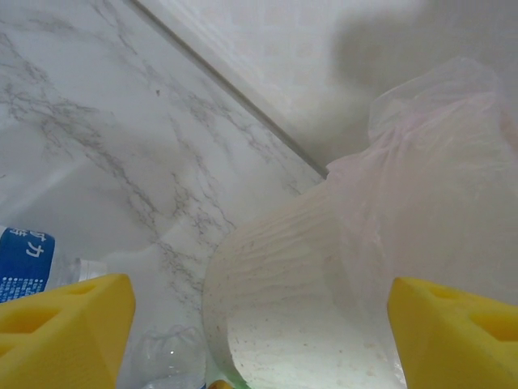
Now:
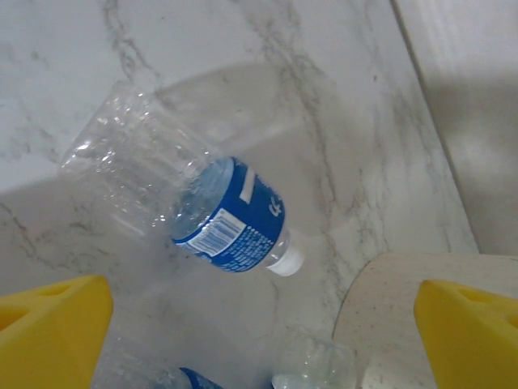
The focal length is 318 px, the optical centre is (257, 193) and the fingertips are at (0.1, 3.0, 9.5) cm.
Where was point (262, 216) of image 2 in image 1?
[19, 263]
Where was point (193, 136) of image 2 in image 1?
out of view
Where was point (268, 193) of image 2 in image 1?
[23, 240]
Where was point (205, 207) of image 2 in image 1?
out of view
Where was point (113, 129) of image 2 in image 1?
out of view
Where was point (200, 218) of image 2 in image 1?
out of view
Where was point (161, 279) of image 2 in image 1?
out of view
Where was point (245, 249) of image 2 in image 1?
[12, 297]
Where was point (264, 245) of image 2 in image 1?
[32, 286]
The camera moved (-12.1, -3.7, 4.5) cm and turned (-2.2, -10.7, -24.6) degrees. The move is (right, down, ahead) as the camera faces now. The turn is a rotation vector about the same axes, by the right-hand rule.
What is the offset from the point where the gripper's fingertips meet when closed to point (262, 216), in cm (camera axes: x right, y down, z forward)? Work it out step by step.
Match in image 1: (19, 263)
Lens distortion: small
With the camera's turn undone = (19, 263) rotated by (2.2, 10.7, 24.6) degrees = (96, 162)
Parallax in x = 96 − 262 = -166 px
Pixels from centre = 96 − 257 = -161 px
Depth = (focal length × move right − pixels from centre × move ahead) ÷ parallax = (318 × (-12.1) − (-161) × 4.5) ÷ (-166) = (-3847.8 − (-724.5)) ÷ (-166) = -3123.3 ÷ (-166) = 18.8 cm
Right of the camera = (x − centre x) × depth ÷ focal length = (262 − 257) × 18.8 ÷ 318 = 0.3 cm
Down from the camera = (y − centre y) × depth ÷ focal length = (216 − 193) × 18.8 ÷ 318 = 1.4 cm
From the fingertips = (right, down, depth) − fingertips = (0.3, 1.4, 18.8) − (0.1, 3.0, 9.5) = (0.2, -1.6, 9.3) cm
Between the fingers? no
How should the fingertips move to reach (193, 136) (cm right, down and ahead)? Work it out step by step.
Match in image 1: out of view, so can't triangulate
Depth by eye ≈ 22.9 cm
Right of the camera = (x − centre x) × depth ÷ focal length = (193 − 257) × 22.9 ÷ 318 = -4.6 cm
Down from the camera = (y − centre y) × depth ÷ focal length = (136 − 193) × 22.9 ÷ 318 = -4.1 cm
From the fingertips = (right, down, depth) − fingertips = (-4.6, -4.1, 22.9) − (0.1, 3.0, 9.5) = (-4.7, -7.1, 13.4) cm
Between the fingers? no
